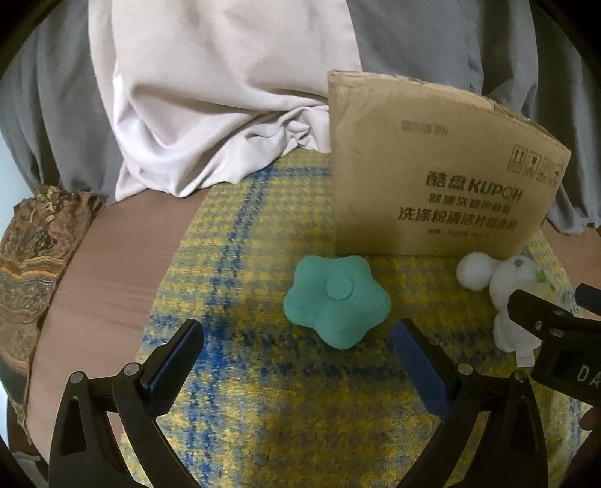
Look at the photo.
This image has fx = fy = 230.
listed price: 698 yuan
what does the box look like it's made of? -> cardboard
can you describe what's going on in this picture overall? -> a dark two-fingered gripper is reaching toward a few items on a checked woven cloth, including a teal star-shaped object, a printed brown box and a white fluffy toy. grey and pale fabric hangs behind them, and there's a patterned brown cloth off to the left.
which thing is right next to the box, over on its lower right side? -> the white fluffy toy
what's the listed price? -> 698 yuan
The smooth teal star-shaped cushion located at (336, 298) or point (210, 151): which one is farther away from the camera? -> point (210, 151)
